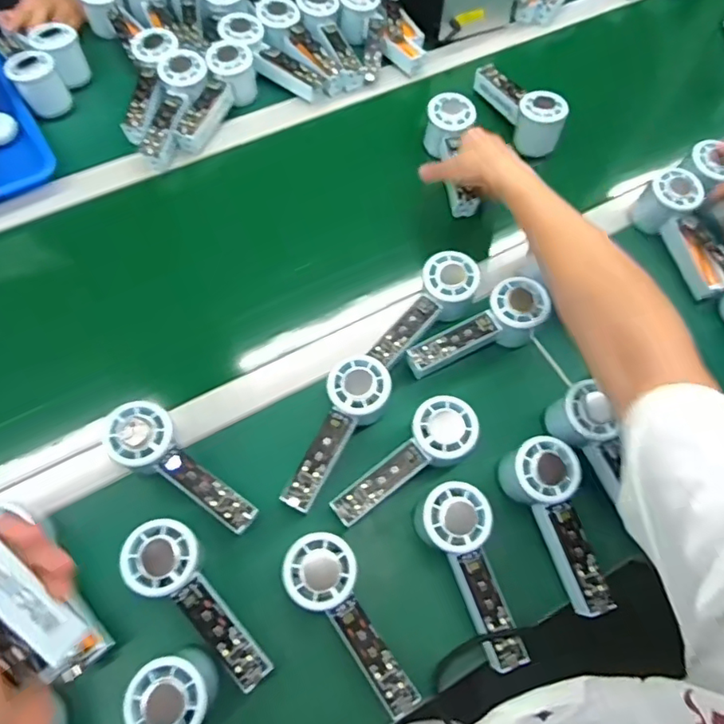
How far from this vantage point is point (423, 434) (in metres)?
0.487

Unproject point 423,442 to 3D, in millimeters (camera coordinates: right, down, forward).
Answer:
(55, 72, 485)

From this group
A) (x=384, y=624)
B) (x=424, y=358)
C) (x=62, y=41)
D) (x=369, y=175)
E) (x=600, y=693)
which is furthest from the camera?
(x=369, y=175)

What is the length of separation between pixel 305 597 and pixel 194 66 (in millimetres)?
631

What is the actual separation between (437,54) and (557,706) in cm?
80.6

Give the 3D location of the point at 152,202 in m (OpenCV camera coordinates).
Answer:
(-0.367, -0.281, 0.952)

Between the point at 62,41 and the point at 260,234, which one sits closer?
the point at 62,41

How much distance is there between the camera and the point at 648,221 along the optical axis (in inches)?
25.75

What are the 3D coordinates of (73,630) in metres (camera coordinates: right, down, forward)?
(-0.144, 0.134, 0.270)

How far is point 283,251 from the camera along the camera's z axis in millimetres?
1101

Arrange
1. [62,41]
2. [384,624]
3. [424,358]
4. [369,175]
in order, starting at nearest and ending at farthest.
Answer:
1. [384,624]
2. [424,358]
3. [62,41]
4. [369,175]

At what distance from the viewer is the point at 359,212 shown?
107.8cm

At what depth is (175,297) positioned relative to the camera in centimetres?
105.5

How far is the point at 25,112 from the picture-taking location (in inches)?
27.27

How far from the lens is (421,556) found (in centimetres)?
50.2

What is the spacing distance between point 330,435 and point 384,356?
0.325 ft

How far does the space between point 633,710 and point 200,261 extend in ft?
3.160

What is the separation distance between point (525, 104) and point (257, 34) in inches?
14.41

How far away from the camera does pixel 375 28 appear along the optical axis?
764mm

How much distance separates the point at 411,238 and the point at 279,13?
466 mm

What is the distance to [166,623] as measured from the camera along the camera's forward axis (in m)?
0.492

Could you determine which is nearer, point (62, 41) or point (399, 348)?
point (399, 348)
